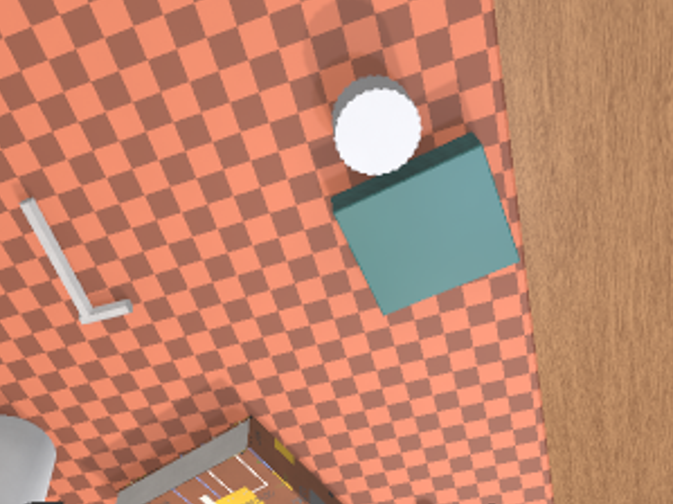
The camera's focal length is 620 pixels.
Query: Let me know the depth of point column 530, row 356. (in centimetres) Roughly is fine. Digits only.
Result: 41
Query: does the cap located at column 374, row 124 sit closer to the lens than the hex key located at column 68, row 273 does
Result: yep
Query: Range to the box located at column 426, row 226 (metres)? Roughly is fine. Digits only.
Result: 0.34
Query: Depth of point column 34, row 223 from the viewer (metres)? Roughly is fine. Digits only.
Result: 0.34
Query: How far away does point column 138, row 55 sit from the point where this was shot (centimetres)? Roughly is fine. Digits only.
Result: 31
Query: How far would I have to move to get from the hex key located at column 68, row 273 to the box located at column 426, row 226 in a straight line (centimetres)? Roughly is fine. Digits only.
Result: 21
